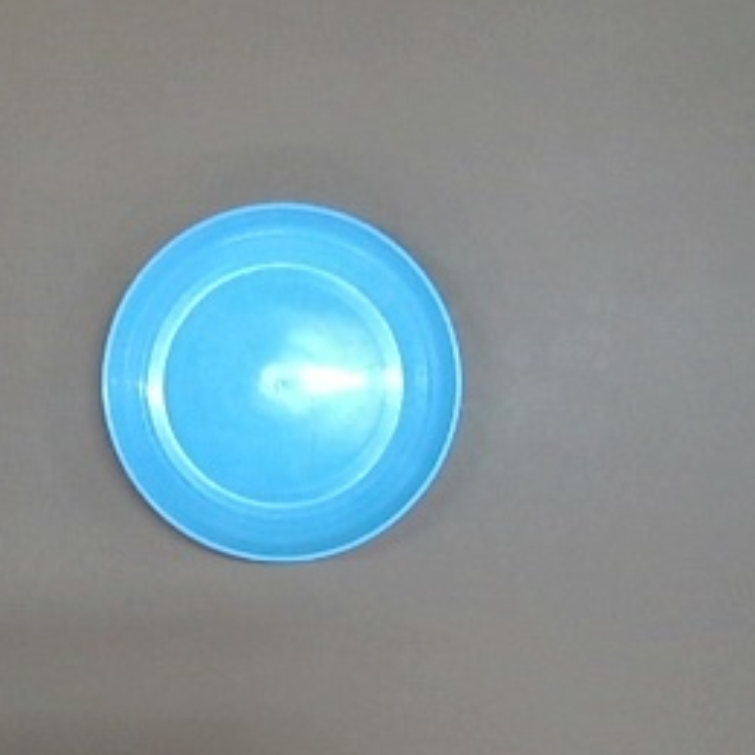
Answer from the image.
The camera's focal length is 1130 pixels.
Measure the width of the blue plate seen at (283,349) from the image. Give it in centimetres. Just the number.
19.9
